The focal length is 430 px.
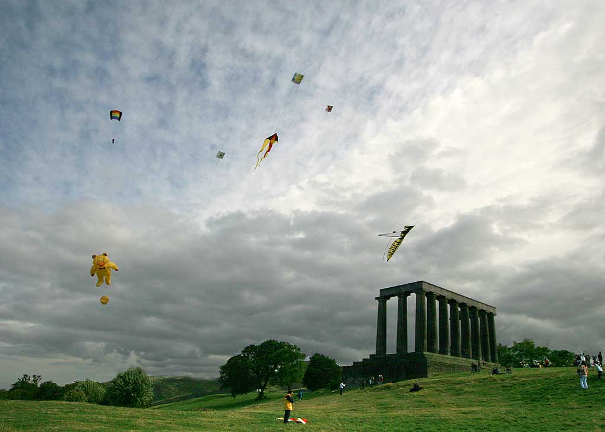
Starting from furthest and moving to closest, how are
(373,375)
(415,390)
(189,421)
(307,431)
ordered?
(373,375) → (415,390) → (189,421) → (307,431)

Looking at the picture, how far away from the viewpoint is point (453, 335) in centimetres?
7575

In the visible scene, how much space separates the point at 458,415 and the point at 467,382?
1790 centimetres

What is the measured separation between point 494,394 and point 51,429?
110ft

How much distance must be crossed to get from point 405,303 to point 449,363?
466 inches

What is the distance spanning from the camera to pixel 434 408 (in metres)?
34.5

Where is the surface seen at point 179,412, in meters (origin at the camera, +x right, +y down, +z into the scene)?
(-9.96, 15.93, 35.09)

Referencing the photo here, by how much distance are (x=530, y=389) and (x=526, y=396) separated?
84.8 inches

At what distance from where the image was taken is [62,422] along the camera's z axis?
27094 mm

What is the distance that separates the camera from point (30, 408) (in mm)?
32750

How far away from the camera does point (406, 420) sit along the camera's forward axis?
28.0m

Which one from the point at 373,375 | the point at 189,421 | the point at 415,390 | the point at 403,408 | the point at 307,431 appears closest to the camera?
the point at 307,431

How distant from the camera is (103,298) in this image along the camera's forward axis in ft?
88.9

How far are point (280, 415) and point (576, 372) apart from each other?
28269 mm

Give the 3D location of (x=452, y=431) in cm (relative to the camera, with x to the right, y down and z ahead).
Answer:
(837, 1202, 2416)

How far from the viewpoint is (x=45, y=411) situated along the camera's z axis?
1244 inches

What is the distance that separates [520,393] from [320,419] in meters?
18.0

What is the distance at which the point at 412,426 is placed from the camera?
2597 cm

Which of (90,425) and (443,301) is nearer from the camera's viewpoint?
(90,425)

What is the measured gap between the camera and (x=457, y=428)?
24797 mm

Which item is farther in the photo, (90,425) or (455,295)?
(455,295)

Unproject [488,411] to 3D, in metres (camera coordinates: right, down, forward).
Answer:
(12.71, 13.34, 29.47)

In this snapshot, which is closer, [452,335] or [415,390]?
[415,390]
